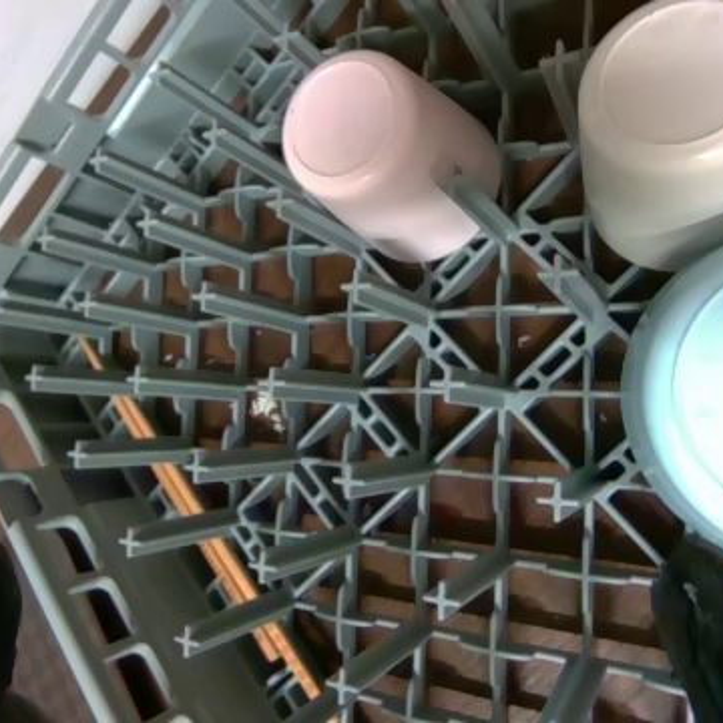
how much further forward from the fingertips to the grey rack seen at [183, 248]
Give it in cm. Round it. 28 cm
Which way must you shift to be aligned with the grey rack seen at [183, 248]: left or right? left
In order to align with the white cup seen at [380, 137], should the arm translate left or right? right
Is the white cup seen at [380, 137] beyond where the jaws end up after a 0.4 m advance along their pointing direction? no
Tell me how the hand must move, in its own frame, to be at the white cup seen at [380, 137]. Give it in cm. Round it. 2 cm right, then 5 cm up, then 18 cm forward
